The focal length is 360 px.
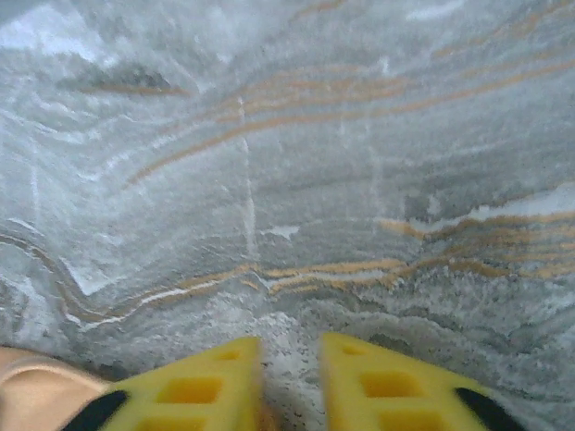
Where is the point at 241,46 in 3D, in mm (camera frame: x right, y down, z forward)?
(-15, -54, 114)

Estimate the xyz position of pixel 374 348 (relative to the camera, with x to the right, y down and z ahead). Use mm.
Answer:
(20, 30, 81)

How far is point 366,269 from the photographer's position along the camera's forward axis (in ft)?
0.321

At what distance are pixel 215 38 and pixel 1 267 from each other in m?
0.143

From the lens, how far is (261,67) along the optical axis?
11.1cm

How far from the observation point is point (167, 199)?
126 millimetres

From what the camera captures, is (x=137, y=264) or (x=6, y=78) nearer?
(x=137, y=264)

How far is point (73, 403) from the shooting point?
11.9 centimetres

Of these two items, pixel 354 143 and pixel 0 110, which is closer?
pixel 354 143

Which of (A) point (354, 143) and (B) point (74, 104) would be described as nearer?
(A) point (354, 143)

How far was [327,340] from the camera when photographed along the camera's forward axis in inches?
3.41

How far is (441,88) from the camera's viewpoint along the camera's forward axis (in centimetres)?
9.1

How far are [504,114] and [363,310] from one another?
60 mm

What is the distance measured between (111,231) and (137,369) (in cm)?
5.2

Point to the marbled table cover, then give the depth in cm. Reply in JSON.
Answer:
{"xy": [286, 178], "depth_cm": 10.7}

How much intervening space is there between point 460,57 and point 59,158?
0.495ft

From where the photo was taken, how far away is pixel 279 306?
0.355ft

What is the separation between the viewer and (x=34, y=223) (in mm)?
155
